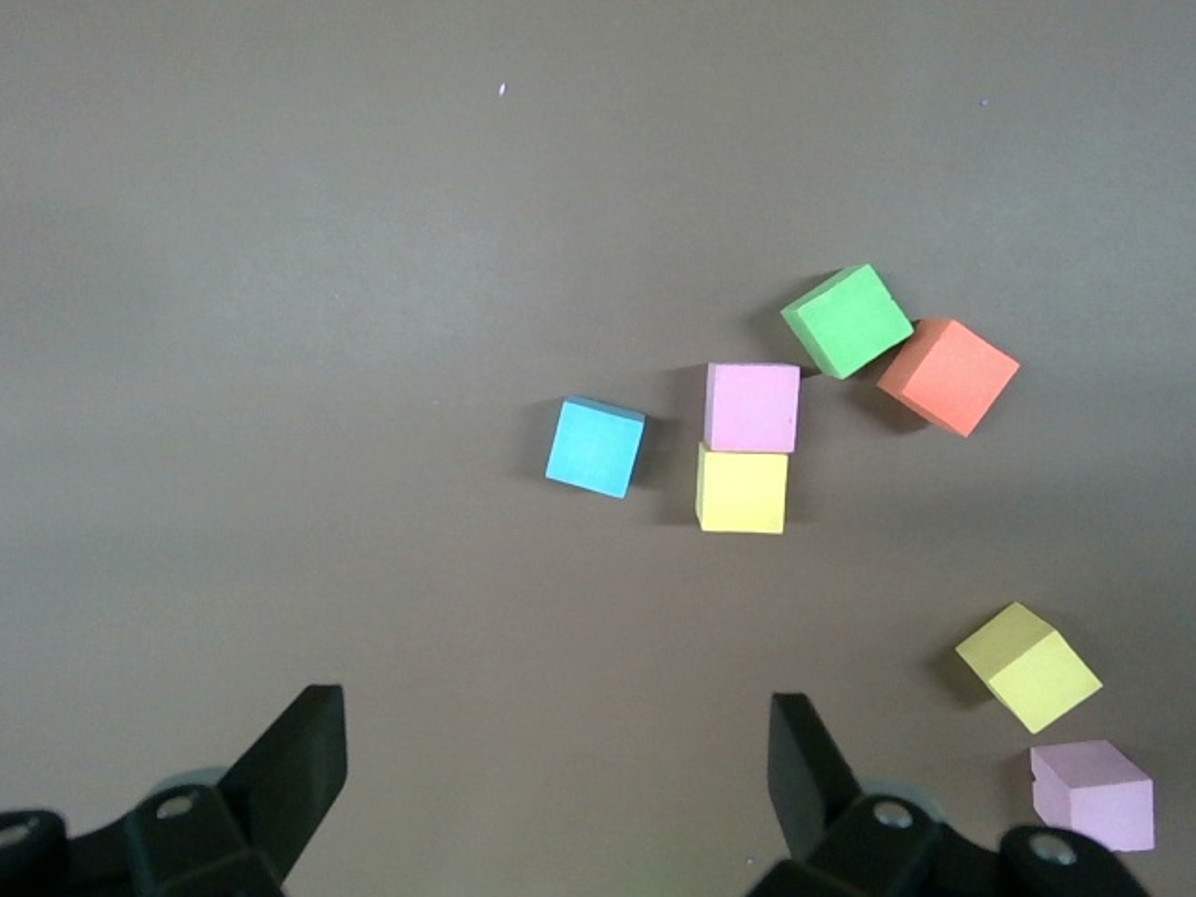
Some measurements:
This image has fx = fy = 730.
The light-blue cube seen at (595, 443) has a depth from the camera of 53.4 cm.
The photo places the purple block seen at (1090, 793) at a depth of 55.7 cm.
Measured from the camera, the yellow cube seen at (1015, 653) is 55.0 cm away.
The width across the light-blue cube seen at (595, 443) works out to 5.9 cm.
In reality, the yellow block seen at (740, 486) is 6.3 cm wide.
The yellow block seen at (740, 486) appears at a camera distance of 52.8 cm.
